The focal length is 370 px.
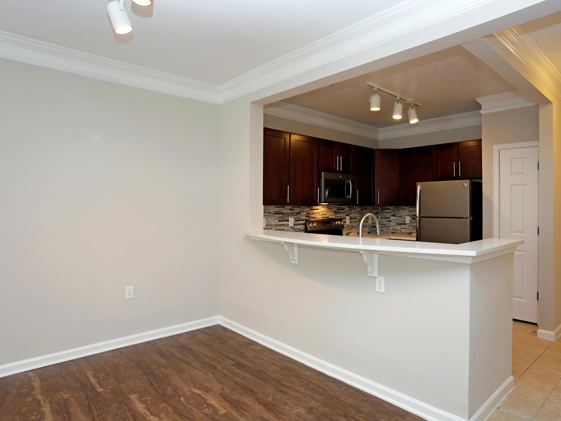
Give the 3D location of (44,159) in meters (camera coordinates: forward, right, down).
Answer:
(3.00, -1.89, -0.41)

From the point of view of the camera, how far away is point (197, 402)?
2.45m

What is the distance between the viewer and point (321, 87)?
3.17 m

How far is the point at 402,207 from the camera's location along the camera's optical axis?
5.80 metres

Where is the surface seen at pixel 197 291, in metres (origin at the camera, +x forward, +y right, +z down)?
(3.90, -0.87, 0.85)

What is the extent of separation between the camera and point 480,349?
86.7 inches

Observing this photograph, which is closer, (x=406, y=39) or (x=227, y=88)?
(x=406, y=39)

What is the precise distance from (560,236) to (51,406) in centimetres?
458

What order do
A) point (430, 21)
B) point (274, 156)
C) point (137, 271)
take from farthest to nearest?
point (274, 156), point (137, 271), point (430, 21)

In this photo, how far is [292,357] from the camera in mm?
3118

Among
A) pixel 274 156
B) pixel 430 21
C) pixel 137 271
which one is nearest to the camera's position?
pixel 430 21

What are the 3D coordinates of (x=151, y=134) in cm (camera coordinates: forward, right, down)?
(357, -123, -73)

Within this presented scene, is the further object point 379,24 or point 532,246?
point 532,246

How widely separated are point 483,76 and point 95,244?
12.7ft

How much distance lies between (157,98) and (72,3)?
1.30m

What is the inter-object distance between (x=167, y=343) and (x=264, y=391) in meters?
1.28

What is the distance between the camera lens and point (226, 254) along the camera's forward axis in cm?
396

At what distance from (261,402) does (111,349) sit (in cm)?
162

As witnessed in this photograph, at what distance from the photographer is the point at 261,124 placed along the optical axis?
147 inches

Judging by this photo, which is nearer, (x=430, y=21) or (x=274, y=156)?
(x=430, y=21)

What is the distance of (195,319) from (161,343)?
49 centimetres

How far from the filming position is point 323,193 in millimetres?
4653

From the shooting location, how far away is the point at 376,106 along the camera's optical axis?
3.57m
